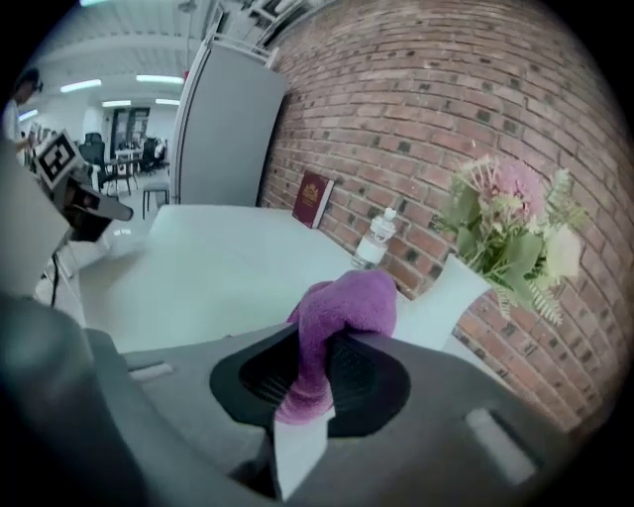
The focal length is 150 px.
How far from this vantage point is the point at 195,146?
579 mm

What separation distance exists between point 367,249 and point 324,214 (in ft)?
0.952

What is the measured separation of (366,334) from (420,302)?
0.130 metres

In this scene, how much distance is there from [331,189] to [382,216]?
0.269 meters

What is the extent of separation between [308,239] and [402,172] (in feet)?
1.276

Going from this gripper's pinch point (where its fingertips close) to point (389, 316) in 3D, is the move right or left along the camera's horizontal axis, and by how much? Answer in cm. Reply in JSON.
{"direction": "right", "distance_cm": 5.7}

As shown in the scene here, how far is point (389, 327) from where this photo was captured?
85 millimetres

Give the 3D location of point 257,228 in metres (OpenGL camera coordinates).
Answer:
(-0.190, 0.070, -0.499)

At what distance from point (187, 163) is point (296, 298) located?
2.958 feet

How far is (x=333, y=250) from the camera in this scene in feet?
1.772

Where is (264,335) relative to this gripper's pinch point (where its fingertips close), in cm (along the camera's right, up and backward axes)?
(-2.1, 0.2, 2.7)

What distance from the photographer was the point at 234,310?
0.219 meters

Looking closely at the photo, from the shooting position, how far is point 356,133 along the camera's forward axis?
1.577 feet

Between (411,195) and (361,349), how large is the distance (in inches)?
18.46

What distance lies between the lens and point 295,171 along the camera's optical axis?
2.502ft

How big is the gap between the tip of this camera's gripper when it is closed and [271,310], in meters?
0.164

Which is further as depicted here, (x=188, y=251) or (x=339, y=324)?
(x=188, y=251)

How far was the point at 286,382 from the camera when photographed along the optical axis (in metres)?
0.081

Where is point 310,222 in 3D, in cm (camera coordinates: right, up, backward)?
(-0.7, 11.3, -64.2)

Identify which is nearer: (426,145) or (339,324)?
(339,324)

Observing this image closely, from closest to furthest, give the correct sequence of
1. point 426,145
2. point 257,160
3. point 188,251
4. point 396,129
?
point 188,251
point 426,145
point 396,129
point 257,160

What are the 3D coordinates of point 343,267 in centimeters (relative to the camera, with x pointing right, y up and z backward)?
(9.5, -6.0, -45.1)

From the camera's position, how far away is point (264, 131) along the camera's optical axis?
2.489 feet

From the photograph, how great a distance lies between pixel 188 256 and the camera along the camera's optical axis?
27.7 centimetres

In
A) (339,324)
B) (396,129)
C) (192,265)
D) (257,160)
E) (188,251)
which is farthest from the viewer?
(257,160)

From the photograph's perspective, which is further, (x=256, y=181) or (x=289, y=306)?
(x=256, y=181)

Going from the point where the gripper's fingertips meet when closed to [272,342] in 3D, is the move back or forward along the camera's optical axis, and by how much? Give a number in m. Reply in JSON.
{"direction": "back", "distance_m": 0.036}
